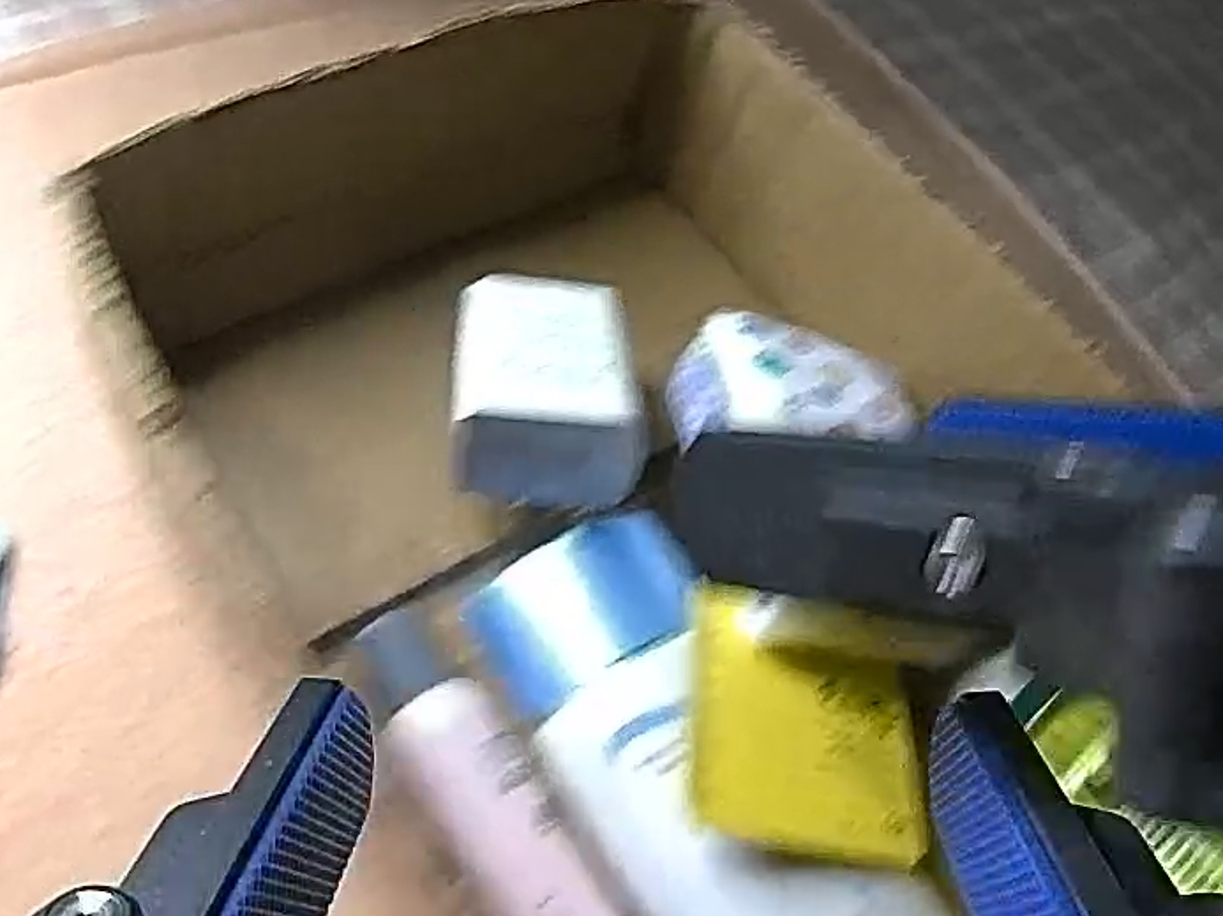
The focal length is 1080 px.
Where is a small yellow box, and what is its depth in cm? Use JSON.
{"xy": [803, 736], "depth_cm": 18.3}
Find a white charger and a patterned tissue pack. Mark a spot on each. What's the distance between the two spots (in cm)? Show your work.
White charger: pixel (546, 373), depth ≈ 21.4 cm
Patterned tissue pack: pixel (789, 373), depth ≈ 22.3 cm
Gap across the image ≈ 4.9 cm
Depth gap = 22.3 − 21.4 = 0.9 cm
Total distance = √(gap across the image² + depth gap²) = √(4.9² + 0.9²) = 5.0 cm
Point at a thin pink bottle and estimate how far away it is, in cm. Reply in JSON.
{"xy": [498, 826], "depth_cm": 17.5}
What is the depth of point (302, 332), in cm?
24.2
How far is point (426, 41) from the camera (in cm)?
22.2
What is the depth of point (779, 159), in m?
0.266
